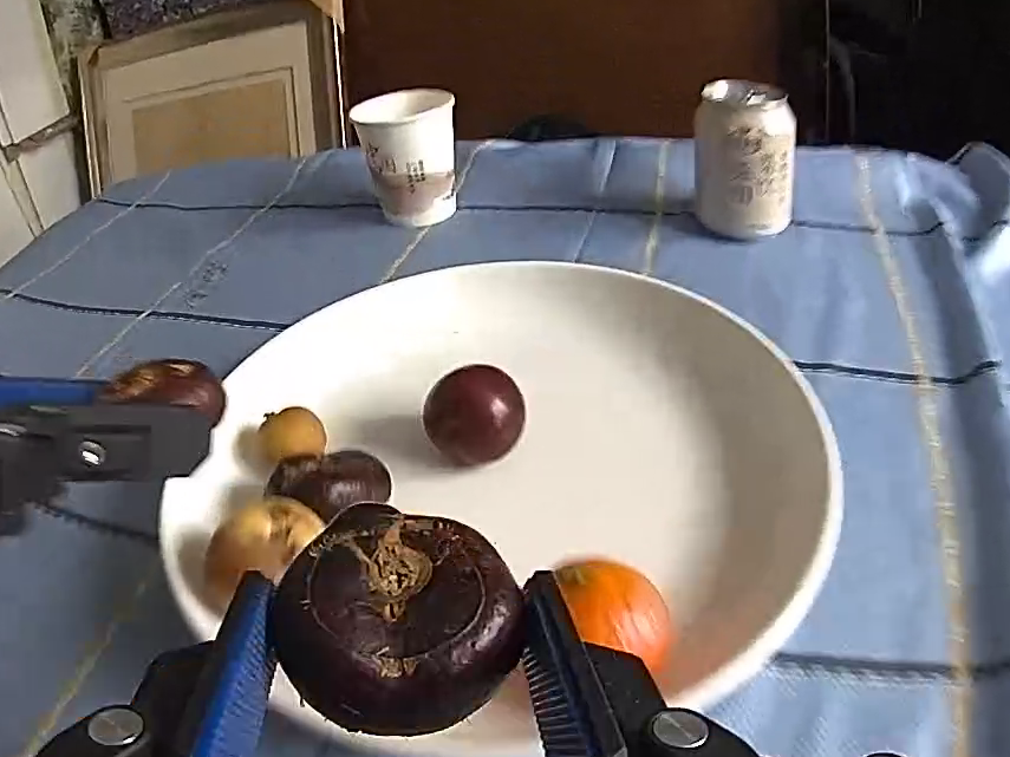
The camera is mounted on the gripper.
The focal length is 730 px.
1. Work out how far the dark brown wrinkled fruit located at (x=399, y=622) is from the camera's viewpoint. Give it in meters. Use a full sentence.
Looking through the camera, the dark brown wrinkled fruit located at (x=399, y=622) is about 0.112 meters away.
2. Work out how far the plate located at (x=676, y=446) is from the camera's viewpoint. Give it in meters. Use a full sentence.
Looking through the camera, the plate located at (x=676, y=446) is about 0.290 meters away.
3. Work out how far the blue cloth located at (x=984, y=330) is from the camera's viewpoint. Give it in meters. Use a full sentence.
Looking through the camera, the blue cloth located at (x=984, y=330) is about 0.291 meters away.
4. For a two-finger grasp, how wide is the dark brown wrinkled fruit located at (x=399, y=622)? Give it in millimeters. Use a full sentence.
The true width of the dark brown wrinkled fruit located at (x=399, y=622) is 40 millimeters.
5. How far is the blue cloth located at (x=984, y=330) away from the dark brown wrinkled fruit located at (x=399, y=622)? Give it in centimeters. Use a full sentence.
As the crow flies, the blue cloth located at (x=984, y=330) to the dark brown wrinkled fruit located at (x=399, y=622) is 36.3 centimeters.
